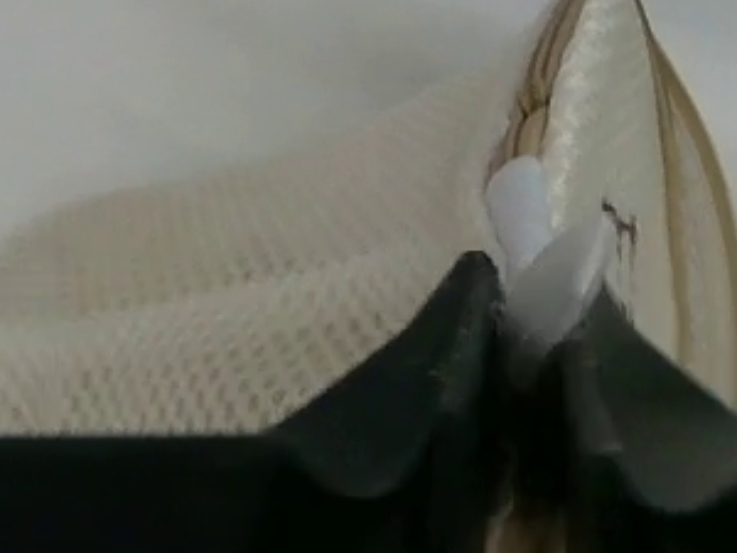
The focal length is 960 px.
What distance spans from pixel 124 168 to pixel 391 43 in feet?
0.378

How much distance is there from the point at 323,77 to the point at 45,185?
0.354ft

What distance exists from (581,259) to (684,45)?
314 mm

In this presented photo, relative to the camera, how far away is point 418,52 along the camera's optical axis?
0.390m

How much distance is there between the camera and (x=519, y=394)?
0.118 meters

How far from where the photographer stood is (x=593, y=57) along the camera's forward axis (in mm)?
176

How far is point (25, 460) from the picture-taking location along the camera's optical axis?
0.038 meters

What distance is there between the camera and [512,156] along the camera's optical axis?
0.155 m

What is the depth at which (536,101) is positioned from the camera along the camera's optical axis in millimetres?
164

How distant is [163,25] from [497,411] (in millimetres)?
302

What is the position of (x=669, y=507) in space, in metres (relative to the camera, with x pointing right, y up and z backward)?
(0.014, -0.010, -0.043)

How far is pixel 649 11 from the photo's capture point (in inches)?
16.12

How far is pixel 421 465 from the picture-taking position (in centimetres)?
7.1

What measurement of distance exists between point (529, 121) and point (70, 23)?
0.885 feet

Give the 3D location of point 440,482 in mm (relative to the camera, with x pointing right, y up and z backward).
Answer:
(6, -16, -77)

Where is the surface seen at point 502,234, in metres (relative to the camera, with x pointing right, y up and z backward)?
(0.020, 0.006, -0.143)

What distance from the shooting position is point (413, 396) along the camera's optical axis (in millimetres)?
91
